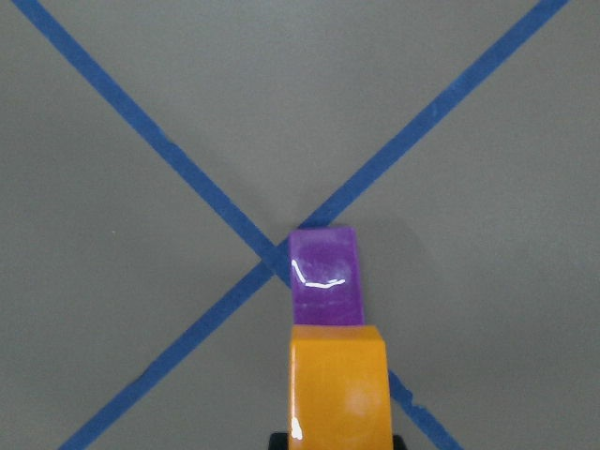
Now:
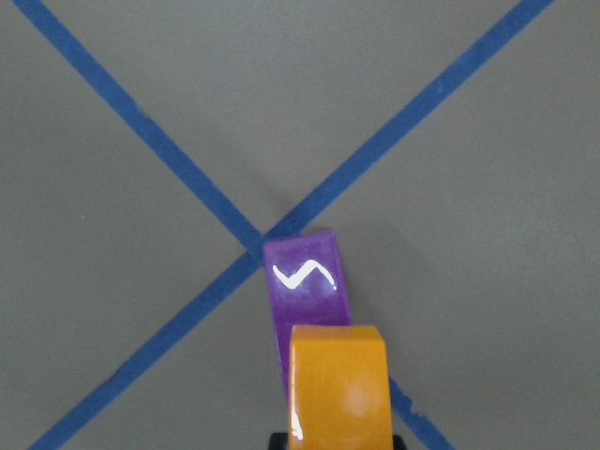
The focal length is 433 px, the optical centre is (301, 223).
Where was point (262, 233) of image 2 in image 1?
[276, 245]
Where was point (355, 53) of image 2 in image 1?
[358, 81]
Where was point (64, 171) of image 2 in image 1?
[96, 190]
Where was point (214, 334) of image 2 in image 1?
[233, 336]
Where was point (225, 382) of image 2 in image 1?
[244, 379]
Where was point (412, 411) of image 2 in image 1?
[413, 403]
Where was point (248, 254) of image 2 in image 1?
[263, 263]
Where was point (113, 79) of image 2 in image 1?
[140, 107]
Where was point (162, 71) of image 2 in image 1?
[184, 99]
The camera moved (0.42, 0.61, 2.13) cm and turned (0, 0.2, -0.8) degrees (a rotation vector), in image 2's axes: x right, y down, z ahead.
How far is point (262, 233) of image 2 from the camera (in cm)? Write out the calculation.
Same point in image 1: (276, 245)
Lens distortion: small
Corrected for the turn = (276, 245) rotated by (0, -0.2, 0.8) degrees = (274, 245)
Shift in x = 274 − 262 = 12 px
Pixels from centre = 274 − 301 = -27 px
Depth = (focal length × move right − pixels from centre × move ahead) / shift = (433 × 0.42 − (-27) × 2.13) / 12 = (181.86 − (-57.51)) / 12 = 239.37 / 12 = 19.9 cm
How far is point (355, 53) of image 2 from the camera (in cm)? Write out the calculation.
Same point in image 1: (358, 81)
Lens distortion: small
Corrected for the turn = (358, 81) rotated by (0, -0.2, 0.8) degrees = (358, 82)
Shift in y = 82 − 53 = 29 px
Pixels from centre = 82 − 223 = -141 px
Depth = (focal length × move down − pixels from centre × move ahead) / shift = (433 × 0.61 − (-141) × 2.13) / 29 = (264.13 − (-300.33)) / 29 = 564.46 / 29 = 19.5 cm
